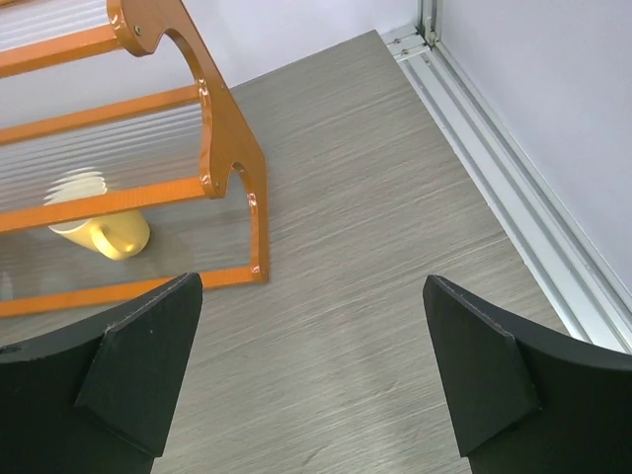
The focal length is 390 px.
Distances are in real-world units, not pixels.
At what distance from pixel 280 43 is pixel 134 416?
2.014 feet

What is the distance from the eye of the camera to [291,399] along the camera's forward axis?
413mm

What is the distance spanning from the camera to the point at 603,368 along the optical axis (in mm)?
58

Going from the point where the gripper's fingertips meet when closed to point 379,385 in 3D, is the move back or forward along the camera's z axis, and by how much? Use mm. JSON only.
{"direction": "forward", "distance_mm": 252}

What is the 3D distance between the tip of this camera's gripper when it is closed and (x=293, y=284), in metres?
0.321

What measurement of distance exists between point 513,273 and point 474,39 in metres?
0.331

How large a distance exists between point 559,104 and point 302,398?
0.424m

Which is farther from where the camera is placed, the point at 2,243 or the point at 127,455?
the point at 2,243

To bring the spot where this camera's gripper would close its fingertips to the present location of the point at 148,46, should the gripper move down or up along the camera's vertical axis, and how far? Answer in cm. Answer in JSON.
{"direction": "up", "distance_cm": 15.1}

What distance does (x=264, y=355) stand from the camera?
0.438m

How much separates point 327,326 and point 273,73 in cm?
42.3

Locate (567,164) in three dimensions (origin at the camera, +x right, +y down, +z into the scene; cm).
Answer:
(29.0, -8.4, 44.5)

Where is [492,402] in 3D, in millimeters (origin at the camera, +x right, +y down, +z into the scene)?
(42, 40, 92)

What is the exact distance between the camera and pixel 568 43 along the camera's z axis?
14.77 inches

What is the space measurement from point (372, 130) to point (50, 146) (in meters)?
0.403

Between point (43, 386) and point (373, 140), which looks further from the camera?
point (373, 140)

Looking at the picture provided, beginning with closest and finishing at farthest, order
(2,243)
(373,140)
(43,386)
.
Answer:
1. (43,386)
2. (373,140)
3. (2,243)

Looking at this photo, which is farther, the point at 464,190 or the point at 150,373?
the point at 464,190

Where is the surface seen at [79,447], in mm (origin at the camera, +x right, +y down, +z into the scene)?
(-48, 42, 77)

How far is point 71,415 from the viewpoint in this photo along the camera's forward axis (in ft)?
0.238

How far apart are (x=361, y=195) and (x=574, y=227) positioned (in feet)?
0.826

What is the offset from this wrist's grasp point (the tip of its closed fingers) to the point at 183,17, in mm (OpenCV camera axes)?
(-114, -208, 182)

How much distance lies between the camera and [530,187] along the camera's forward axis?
1.569 feet

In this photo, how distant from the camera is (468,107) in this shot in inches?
21.33

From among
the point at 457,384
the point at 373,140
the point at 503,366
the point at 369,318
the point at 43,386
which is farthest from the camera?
the point at 373,140

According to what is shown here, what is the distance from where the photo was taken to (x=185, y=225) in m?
0.533

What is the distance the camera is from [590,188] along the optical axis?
0.424 meters
